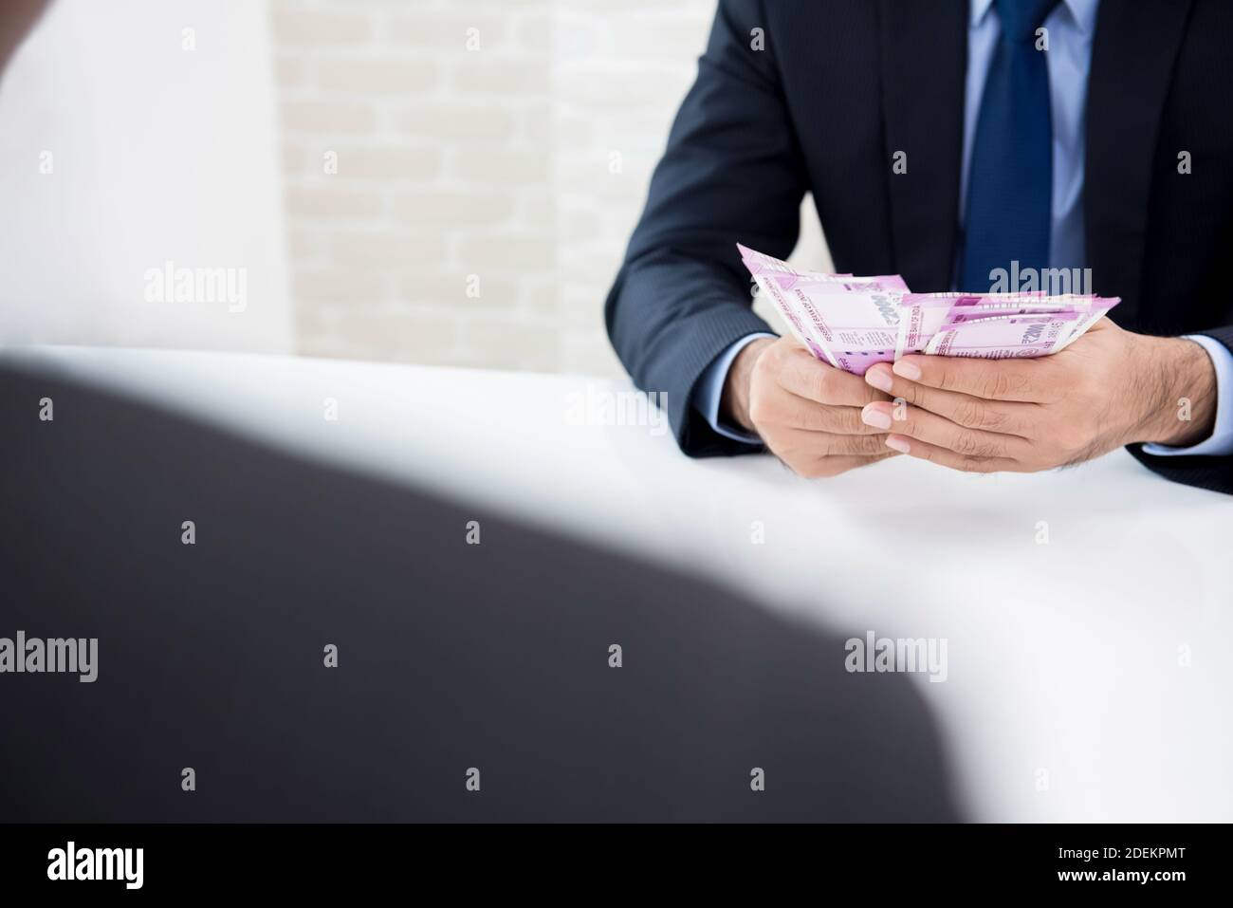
[request] Report the longest visible dimension of the stack of banknotes. Measure in cm. Answer in JSON.
[reply] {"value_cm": 18.9}
[request] Quick one: depth of the pink 2000 rupee note at pixel (x=834, y=310), in cm? Answer in JSON.
[reply] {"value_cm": 84.3}
[request] From the camera, how far is the stack of banknotes, in cm? Answer in JSON.
[reply] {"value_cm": 83.3}
[request] Depth reading at the shirt cuff at pixel (x=715, y=391), in cm? Answer in JSON.
[reply] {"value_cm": 102.6}
